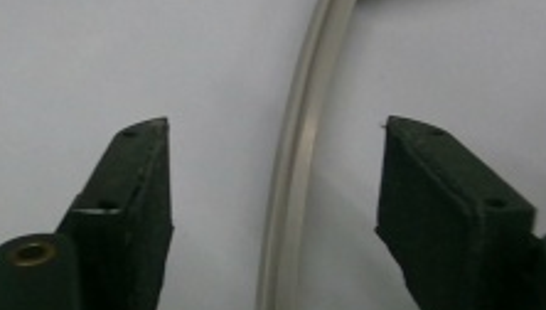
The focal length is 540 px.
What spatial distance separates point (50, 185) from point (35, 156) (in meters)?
0.01

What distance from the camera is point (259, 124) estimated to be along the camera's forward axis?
0.472 ft

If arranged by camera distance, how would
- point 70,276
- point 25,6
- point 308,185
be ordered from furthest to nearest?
point 25,6 → point 308,185 → point 70,276

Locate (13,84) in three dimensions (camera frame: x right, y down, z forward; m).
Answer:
(-0.076, -0.020, 0.150)

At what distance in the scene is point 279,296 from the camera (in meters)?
0.12

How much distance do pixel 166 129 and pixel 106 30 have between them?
74mm

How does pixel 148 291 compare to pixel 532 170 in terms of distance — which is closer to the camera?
pixel 148 291

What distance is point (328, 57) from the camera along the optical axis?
0.464ft

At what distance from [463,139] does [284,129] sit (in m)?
0.05

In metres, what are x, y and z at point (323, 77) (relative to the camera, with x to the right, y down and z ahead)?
(0.013, -0.020, 0.139)

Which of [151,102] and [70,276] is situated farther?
[151,102]

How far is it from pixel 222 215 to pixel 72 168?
4.3cm

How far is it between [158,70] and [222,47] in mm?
20

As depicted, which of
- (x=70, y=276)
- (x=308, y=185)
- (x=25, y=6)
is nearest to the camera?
(x=70, y=276)

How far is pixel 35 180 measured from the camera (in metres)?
0.14

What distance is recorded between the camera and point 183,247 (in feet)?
0.43

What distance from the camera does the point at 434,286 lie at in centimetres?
8.4

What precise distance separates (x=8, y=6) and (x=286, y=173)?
106 millimetres

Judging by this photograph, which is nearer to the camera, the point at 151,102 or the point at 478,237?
the point at 478,237

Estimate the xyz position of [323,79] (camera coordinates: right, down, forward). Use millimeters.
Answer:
(13, -20, 139)

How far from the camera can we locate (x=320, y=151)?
5.53 inches

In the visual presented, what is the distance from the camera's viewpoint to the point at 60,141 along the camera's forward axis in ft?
0.47

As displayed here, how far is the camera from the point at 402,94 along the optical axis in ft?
0.48
